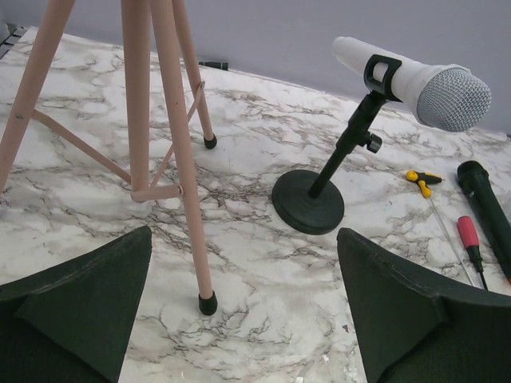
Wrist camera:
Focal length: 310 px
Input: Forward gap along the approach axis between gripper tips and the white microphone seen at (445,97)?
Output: 12.2 centimeters.
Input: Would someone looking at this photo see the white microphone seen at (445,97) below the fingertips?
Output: No.
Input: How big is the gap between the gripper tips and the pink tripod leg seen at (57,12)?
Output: 19.4 centimeters.
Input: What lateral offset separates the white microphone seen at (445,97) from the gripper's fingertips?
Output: Right by 14.7 centimeters.
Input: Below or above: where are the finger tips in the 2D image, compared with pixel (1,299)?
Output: Above.
